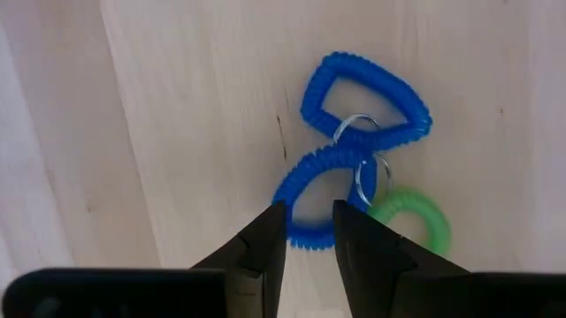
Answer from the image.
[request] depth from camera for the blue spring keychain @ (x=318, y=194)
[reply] Around 0.146 metres.
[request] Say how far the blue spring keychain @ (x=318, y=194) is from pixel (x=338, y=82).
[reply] ~0.056 metres
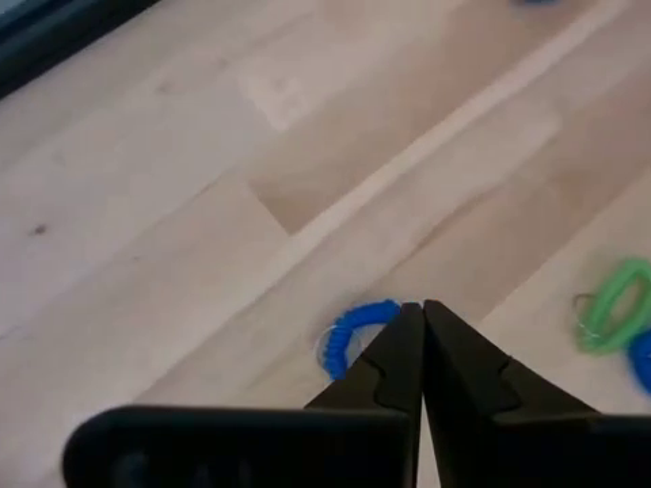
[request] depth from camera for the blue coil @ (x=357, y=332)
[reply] Around 0.220 metres.
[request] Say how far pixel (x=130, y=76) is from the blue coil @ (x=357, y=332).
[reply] ~0.183 metres
